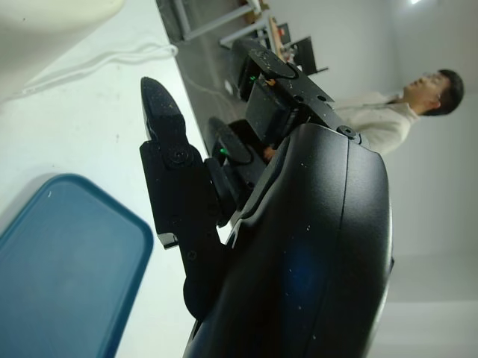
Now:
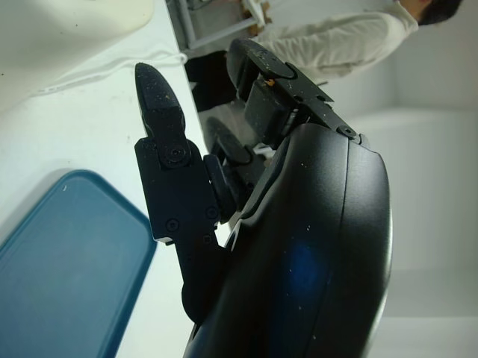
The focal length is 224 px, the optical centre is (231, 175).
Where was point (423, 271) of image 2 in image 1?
[428, 255]
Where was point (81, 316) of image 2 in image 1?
[75, 324]
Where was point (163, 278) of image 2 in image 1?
[161, 279]
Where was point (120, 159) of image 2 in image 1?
[109, 160]
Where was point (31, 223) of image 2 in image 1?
[16, 232]
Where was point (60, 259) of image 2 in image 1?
[49, 267]
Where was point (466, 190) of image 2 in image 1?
[470, 173]
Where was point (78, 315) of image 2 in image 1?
[72, 323]
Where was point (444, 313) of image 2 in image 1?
[450, 297]
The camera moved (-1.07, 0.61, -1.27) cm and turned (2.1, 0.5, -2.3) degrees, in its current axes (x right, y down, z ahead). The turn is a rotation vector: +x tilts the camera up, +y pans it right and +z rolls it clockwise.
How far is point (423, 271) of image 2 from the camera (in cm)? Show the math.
In image 1: (428, 255)
Lens distortion: small
Without the rotation = (428, 255) rotated by (-2.1, -0.5, 2.3) degrees = (424, 272)
Parallax in x = 424 - 423 = 1 px, too small to triangulate
Depth ≈ 287.6 cm
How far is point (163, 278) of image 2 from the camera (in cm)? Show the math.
In image 1: (161, 279)
Lens distortion: small
Without the rotation = (161, 279) rotated by (-2.1, -0.5, 2.3) degrees = (153, 286)
Parallax in x = 153 - 163 = -10 px
Pixels from centre = 153 - 231 = -78 px
Depth = (focal length × move right - pixels from centre × move ahead) / parallax = (224 × (-1.07) - (-78) × (-1.27)) / (-10) = (-239.68 - 99.06) / (-10) = -338.74 / (-10) = 33.9 cm
